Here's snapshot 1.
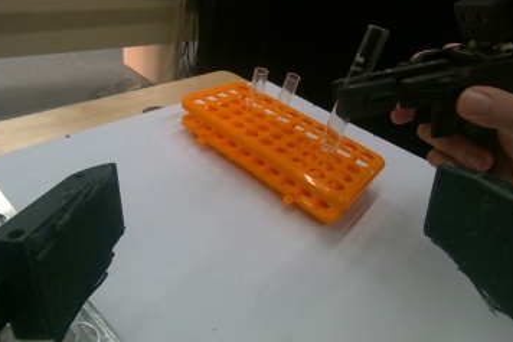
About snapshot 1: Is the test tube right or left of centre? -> right
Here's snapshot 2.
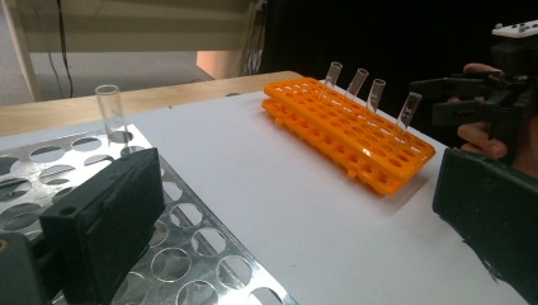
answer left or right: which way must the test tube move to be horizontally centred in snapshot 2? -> right
